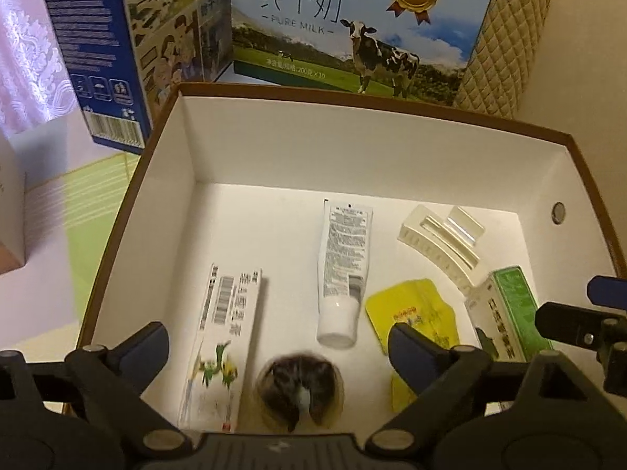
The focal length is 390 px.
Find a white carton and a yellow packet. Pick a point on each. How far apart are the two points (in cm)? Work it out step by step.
White carton: pixel (226, 320), depth ≈ 26.7 cm
Yellow packet: pixel (416, 303), depth ≈ 28.2 cm
Gap in the image plane ≈ 14.1 cm
Depth gap = 28.2 - 26.7 = 1.5 cm
Straight-line distance = √(gap in the image plane² + depth gap²) = √(14.1² + 1.5²) = 14.2 cm
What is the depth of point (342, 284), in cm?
29.3
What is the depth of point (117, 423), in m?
0.06
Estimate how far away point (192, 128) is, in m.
0.31
